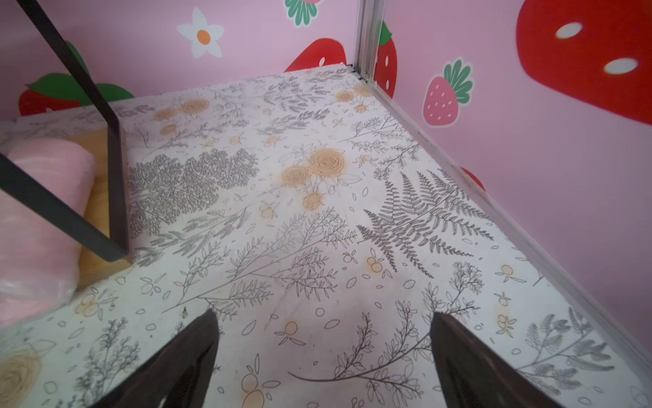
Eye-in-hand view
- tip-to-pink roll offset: left by 22.3 cm / up by 3.2 cm / forward by 12.3 cm
